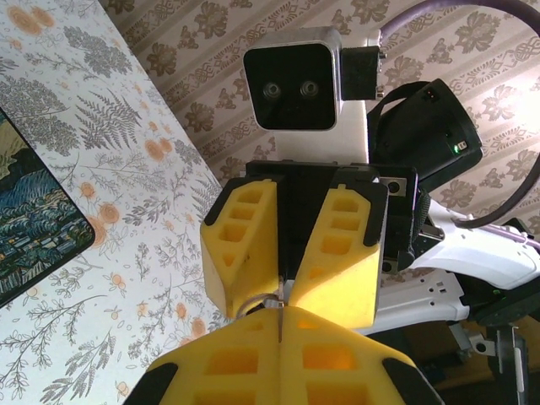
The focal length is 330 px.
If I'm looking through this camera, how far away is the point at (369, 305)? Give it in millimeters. 117
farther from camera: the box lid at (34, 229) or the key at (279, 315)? box lid
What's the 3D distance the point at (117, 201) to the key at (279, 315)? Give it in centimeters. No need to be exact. 42
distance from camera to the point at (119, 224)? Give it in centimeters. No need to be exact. 43
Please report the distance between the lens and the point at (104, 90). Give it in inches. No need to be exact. 20
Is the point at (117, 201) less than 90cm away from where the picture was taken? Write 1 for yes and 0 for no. 1
